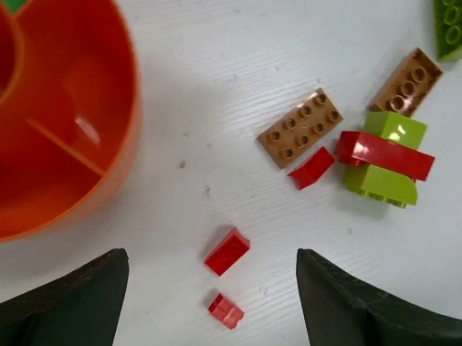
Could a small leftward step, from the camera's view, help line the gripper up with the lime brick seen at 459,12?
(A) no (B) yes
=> (A)
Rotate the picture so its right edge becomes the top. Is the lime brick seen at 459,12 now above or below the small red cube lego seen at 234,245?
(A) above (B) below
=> (A)
